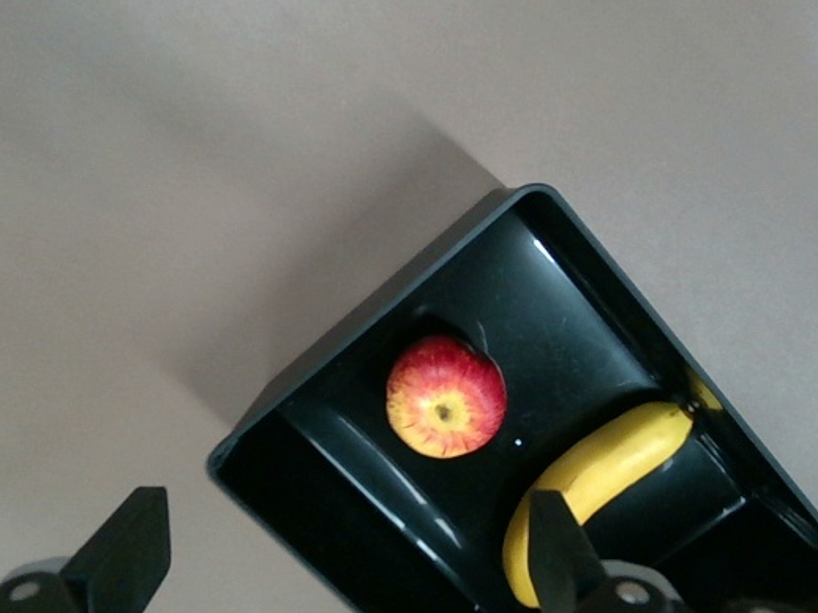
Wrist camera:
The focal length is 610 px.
[request] i need the depth for the apple
Measure in mm. No need to be exact.
[reply] 365 millimetres
[request] Does the apple fit in 100 millimetres of space side to side? Yes or no?
[reply] Yes
[request] From the camera, how far is the banana @ column 643, row 438? Measure in mm. No need to be exact.
[reply] 403 millimetres
